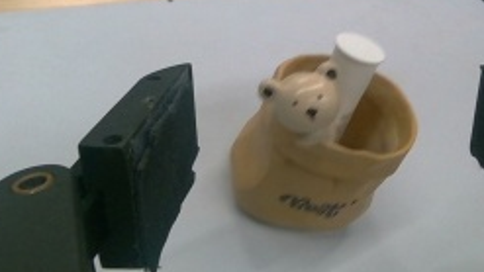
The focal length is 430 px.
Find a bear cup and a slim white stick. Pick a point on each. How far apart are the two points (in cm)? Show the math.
Bear cup: at (304, 182), depth ~ 20.6 cm
Slim white stick: at (357, 57), depth ~ 20.7 cm
Difference in the image plane ~ 6.6 cm
Depth difference = 20.7 - 20.6 = 0.1 cm
Total distance = sqrt(difference in the image plane**2 + depth difference**2) = sqrt(6.6**2 + 0.1**2) = 6.6 cm
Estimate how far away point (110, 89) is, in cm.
27.4
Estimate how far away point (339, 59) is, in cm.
21.0
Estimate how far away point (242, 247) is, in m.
0.227
